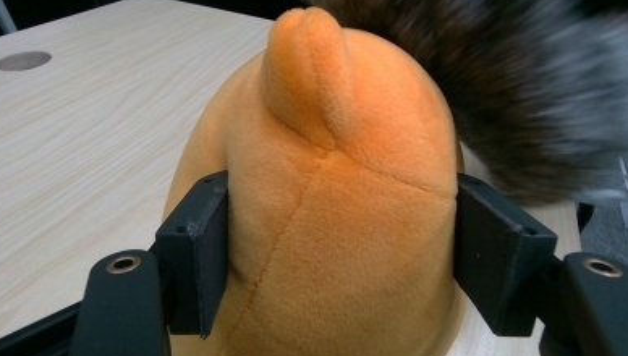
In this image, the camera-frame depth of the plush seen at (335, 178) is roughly 7.7 centimeters.
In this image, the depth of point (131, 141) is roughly 26.8 centimeters.
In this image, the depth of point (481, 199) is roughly 8.2 centimeters.
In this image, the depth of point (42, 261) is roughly 18.7 centimeters.
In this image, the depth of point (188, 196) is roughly 8.2 centimeters.
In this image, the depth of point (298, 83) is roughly 7.6 centimeters.
